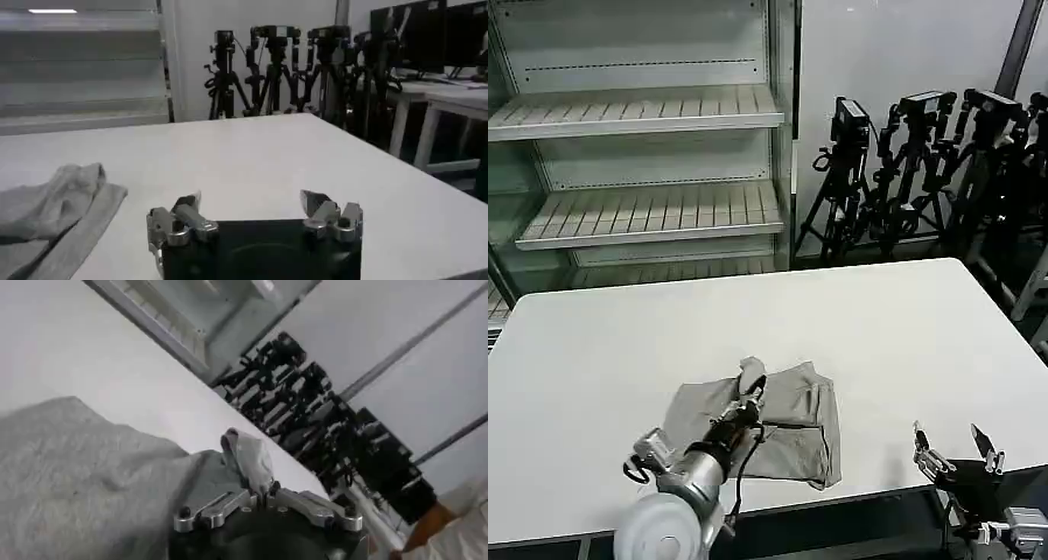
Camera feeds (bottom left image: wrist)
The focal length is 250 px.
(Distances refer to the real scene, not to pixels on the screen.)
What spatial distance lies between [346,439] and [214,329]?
102.5 cm

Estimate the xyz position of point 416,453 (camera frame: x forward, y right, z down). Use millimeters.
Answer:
(2515, 1724, 309)

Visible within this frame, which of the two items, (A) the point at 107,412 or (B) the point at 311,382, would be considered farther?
(B) the point at 311,382

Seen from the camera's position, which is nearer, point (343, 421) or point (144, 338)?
point (144, 338)

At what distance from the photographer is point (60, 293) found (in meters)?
0.358

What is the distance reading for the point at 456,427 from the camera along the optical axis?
2422mm

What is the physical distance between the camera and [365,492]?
6.397ft

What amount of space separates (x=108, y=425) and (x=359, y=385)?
193.3 cm

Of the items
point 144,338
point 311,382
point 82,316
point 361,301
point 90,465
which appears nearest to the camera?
point 90,465

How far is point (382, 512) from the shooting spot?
1887mm

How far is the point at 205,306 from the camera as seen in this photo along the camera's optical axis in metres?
1.183

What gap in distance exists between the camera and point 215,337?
1208 mm

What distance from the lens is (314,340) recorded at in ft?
5.310

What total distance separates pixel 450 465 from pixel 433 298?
1856 millimetres

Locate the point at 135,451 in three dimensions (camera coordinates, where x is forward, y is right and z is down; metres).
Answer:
(0.261, -0.114, 0.029)

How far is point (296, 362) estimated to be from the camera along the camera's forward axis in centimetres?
104.8

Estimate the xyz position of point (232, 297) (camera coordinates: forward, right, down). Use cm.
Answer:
(118.5, -6.0, -59.4)

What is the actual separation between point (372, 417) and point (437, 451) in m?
1.141

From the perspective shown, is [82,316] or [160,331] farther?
[160,331]

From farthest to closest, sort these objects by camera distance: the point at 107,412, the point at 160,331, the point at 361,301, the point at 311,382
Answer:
the point at 361,301, the point at 311,382, the point at 160,331, the point at 107,412

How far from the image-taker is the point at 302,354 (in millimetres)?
1039

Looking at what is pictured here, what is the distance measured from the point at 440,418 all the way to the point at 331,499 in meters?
1.521

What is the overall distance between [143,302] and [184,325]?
239mm
